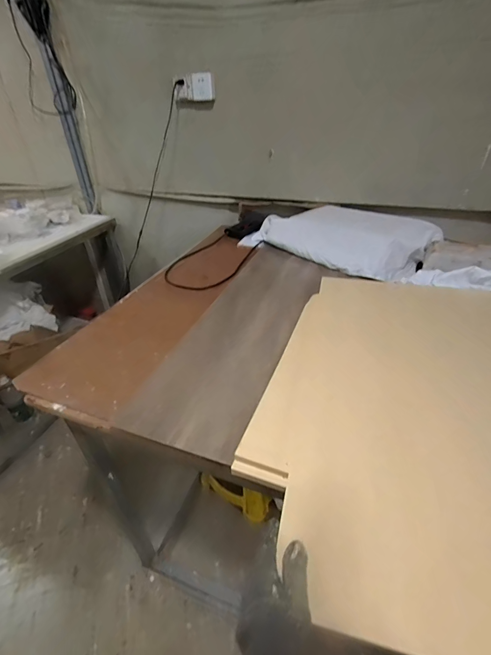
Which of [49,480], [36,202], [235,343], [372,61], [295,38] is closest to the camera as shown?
[235,343]

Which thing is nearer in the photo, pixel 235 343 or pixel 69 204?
pixel 235 343

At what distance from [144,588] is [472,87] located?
5.343ft

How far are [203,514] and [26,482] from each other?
2.731ft

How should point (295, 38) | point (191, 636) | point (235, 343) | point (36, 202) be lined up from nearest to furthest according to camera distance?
point (235, 343)
point (191, 636)
point (295, 38)
point (36, 202)

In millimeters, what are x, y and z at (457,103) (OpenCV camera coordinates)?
(468, -495, 722)

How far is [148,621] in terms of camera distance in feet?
3.405

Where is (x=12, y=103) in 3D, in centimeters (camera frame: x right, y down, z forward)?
(-113.6, -109.2, 159.6)

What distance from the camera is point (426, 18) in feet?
2.312

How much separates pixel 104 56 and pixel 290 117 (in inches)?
31.06

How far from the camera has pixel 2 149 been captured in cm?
178.9

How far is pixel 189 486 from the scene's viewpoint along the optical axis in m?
1.185

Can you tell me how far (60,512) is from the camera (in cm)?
132.1

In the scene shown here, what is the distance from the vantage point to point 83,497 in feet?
4.486

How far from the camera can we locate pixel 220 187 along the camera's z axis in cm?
152.0

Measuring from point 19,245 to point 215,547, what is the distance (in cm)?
142.9

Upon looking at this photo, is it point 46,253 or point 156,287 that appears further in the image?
point 46,253

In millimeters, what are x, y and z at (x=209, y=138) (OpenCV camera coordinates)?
(-152, -801, 1387)

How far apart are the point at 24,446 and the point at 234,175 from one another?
158.0cm

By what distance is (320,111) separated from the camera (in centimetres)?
122.1

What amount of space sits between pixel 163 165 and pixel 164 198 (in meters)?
0.152

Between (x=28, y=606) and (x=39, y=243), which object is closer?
(x=28, y=606)

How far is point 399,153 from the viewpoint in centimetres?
106.3
